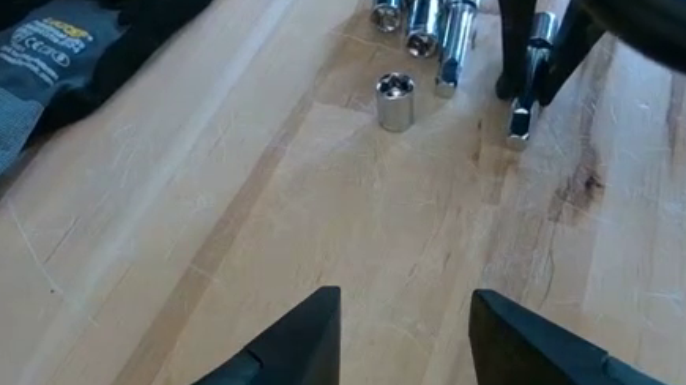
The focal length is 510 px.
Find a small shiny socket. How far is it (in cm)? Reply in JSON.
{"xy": [395, 85], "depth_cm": 21.8}
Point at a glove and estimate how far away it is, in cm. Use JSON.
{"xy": [19, 76], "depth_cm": 24.5}
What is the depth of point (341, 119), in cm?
23.7
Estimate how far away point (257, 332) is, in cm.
18.7
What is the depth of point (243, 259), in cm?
20.4
